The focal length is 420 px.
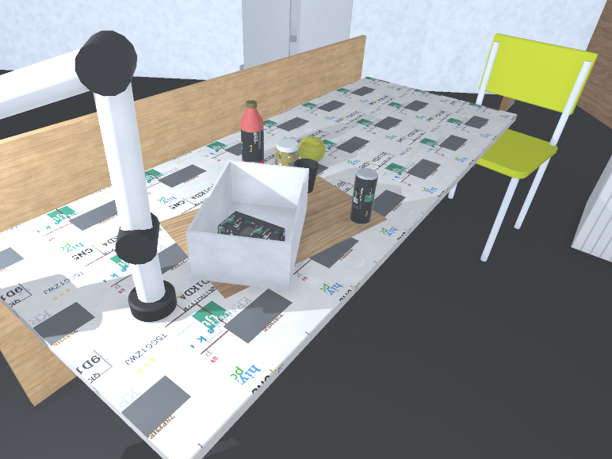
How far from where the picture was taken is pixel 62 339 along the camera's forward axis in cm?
72.7

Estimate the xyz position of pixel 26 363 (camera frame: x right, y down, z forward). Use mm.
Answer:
(-785, 376, 1183)

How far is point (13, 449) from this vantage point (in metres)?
1.16

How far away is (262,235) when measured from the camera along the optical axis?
87.1 centimetres

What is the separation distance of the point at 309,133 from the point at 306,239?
61.4cm

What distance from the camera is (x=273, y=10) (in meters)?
2.09

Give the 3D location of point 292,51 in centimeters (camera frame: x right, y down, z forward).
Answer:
(-7.7, -103.1, 245.1)

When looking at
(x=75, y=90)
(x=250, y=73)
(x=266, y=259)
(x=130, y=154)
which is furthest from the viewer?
(x=250, y=73)

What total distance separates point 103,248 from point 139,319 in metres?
0.25

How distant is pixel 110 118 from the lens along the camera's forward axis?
0.56m

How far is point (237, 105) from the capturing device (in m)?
1.47

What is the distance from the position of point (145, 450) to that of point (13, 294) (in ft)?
2.06

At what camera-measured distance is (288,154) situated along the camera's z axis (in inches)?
46.13

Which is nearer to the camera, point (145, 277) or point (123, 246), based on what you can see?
point (123, 246)

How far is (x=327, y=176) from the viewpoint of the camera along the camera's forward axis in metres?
1.24

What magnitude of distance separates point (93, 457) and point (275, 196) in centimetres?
87.3

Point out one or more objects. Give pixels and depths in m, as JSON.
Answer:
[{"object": "jar", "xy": [286, 152], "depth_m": 1.170}, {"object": "can", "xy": [363, 196], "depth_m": 0.997}, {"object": "bottle", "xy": [252, 135], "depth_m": 1.202}]

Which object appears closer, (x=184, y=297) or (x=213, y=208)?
(x=184, y=297)
